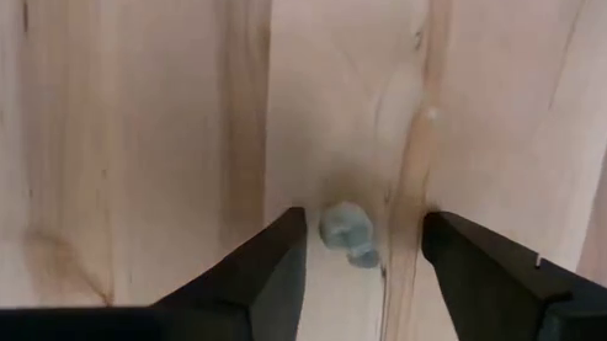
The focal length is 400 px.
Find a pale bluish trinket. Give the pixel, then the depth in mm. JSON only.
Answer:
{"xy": [349, 233], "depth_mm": 99}

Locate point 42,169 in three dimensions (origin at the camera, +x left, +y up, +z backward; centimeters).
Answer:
(6.4, 0.0, -10.4)

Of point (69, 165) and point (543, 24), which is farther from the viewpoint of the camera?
point (69, 165)

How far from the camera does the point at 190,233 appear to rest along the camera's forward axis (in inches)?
4.09

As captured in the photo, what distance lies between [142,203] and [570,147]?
105mm

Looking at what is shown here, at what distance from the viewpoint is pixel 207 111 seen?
98mm

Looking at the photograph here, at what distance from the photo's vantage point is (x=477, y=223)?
9.7 centimetres

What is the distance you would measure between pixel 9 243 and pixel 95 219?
0.03 m

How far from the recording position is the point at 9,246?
111mm

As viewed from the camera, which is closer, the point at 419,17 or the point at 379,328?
the point at 419,17

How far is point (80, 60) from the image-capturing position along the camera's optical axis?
0.10 metres

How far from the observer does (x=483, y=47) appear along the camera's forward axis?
85 mm

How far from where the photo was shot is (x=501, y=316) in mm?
68

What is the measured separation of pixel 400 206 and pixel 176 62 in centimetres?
6.4

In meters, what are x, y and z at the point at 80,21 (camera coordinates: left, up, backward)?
(0.051, 0.034, -0.095)

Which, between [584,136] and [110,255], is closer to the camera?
[584,136]

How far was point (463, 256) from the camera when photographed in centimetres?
8.3

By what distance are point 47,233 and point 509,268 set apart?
0.359ft
